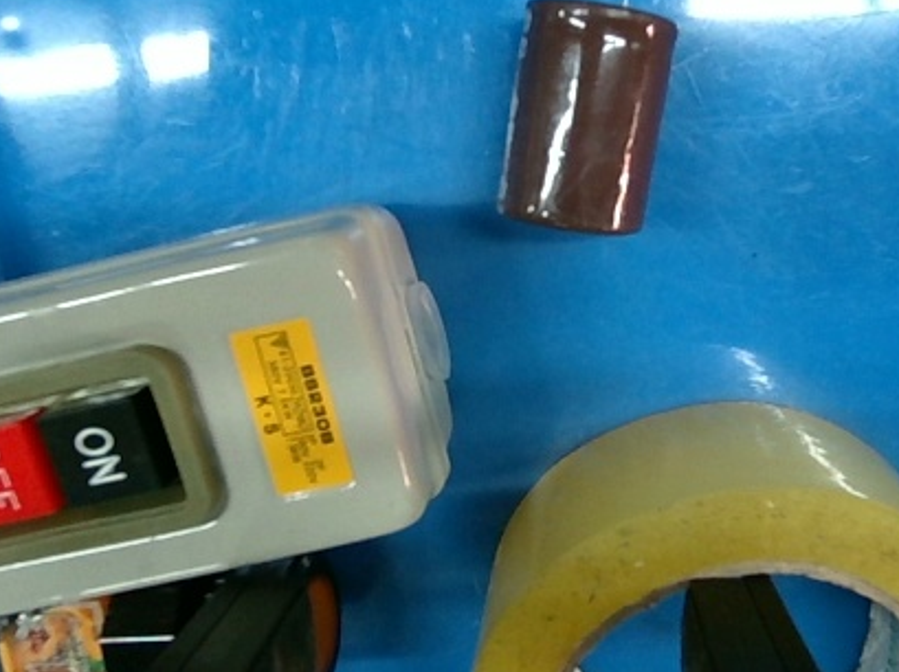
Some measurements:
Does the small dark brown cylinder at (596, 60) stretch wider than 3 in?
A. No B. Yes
A

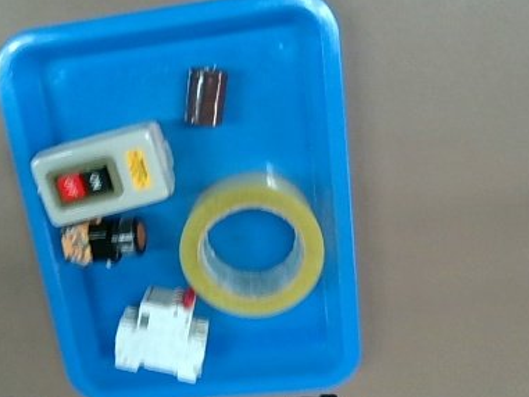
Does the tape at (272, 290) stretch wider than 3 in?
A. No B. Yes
B

